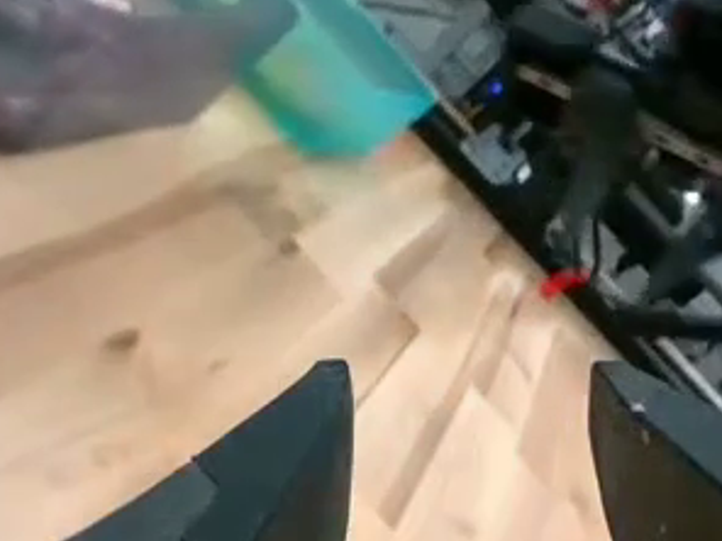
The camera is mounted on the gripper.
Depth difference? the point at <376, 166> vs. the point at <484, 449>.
Approximately 17.2 cm
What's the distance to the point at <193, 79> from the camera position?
Approximately 38.9 cm
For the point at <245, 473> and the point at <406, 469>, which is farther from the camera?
The point at <406, 469>
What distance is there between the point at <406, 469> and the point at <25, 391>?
Approximately 17.8 cm
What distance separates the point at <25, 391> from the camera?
Approximately 25.2 cm
